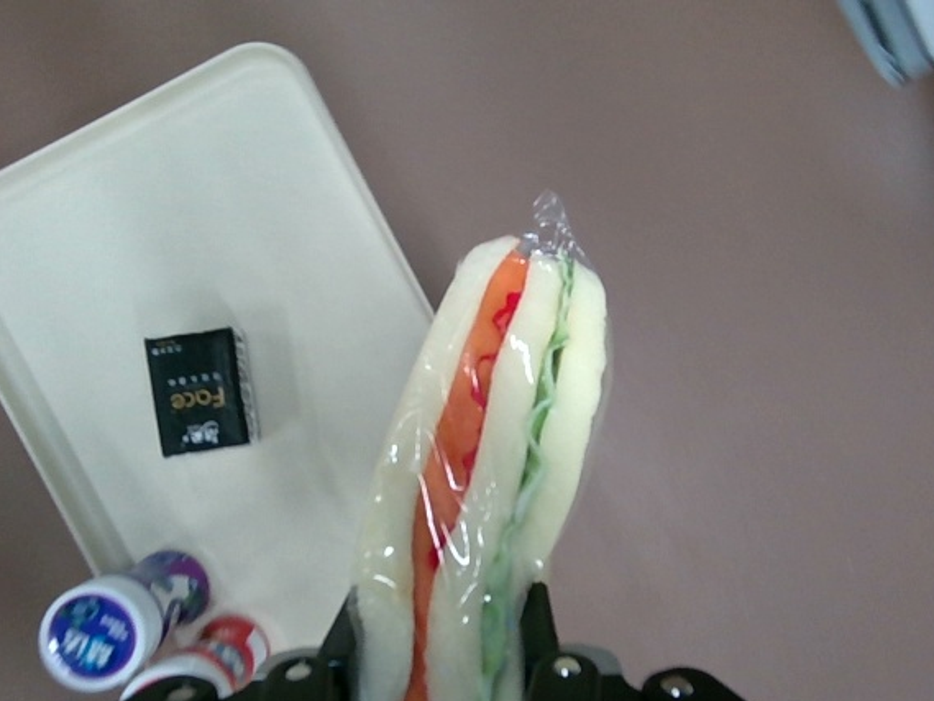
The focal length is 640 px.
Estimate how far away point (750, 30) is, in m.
0.41
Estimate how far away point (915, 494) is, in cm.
41.5
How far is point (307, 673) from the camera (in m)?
0.11
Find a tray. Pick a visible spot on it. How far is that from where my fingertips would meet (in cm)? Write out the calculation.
Where the fingertips would meet: pixel (453, 612), depth ≈ 15.5 cm
Tray: pixel (210, 206), depth ≈ 40.4 cm
Ahead = object depth − fingertip depth = 40.4 − 15.5 = 24.9 cm
Right of the fingertips ≈ -17.2 cm
Down from the fingertips ≈ -17.5 cm
Straight-line distance = √(ahead² + right² + down²) = √(24.9² + (-17.2)² + (-17.5)²) = 35.0 cm
